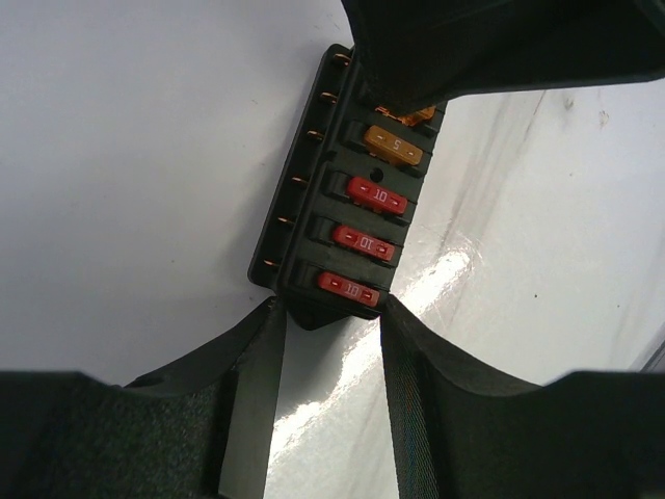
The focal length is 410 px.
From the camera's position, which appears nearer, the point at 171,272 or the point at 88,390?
the point at 88,390

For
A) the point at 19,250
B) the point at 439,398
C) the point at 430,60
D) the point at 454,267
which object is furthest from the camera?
the point at 454,267

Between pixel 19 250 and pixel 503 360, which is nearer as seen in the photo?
pixel 19 250

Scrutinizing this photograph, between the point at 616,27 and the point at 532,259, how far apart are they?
141 millimetres

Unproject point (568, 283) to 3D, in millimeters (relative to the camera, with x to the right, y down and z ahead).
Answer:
(116, 16, 199)

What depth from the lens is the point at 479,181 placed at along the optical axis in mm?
182

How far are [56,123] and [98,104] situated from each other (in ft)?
0.047

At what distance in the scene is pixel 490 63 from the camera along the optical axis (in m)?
0.091

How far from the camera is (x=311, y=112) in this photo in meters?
0.147

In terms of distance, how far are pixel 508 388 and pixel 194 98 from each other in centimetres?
13.6

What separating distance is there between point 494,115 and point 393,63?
0.333 feet

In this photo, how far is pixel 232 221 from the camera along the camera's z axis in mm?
150

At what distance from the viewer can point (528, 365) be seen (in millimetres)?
192

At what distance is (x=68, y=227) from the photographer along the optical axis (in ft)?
0.440

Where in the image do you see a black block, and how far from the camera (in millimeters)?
(312, 224), 132 millimeters

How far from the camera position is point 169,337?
0.144 metres

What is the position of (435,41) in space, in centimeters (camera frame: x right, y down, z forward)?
(2.3, -4.7, 8.9)

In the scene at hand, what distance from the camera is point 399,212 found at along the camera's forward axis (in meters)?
0.136
